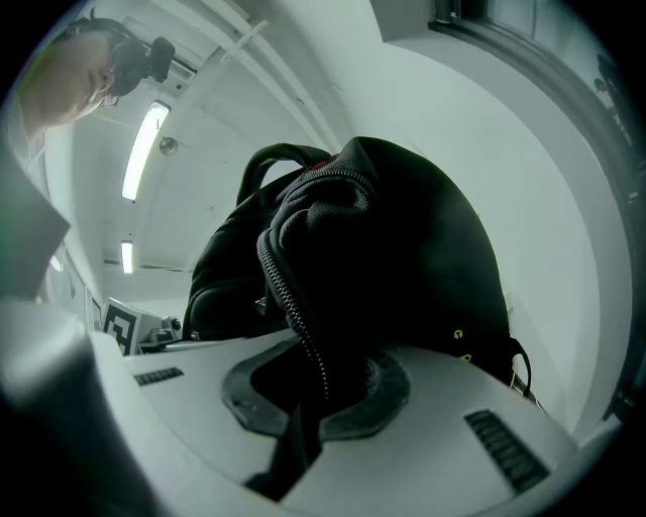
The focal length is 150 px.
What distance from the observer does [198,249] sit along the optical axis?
3.205 meters

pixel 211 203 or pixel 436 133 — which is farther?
pixel 211 203

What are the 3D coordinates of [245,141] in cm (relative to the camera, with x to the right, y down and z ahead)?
(-108.7, -159.1, 170.5)

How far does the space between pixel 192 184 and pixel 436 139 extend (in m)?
2.905

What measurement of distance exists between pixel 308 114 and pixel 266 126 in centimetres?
77.4

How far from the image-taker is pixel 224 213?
2.713m

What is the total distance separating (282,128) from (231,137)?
0.708m

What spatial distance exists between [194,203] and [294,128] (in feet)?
6.759

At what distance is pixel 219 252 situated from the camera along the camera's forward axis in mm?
158

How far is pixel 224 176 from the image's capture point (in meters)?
2.013

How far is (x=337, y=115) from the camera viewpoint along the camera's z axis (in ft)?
5.356

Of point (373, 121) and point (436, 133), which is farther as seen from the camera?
point (373, 121)

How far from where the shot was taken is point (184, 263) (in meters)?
3.293

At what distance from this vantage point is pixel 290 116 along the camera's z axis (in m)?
1.629

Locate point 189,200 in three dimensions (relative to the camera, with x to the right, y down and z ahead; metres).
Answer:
(-2.256, -0.928, 1.990)

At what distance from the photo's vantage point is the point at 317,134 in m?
1.529

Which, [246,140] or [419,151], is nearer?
[419,151]
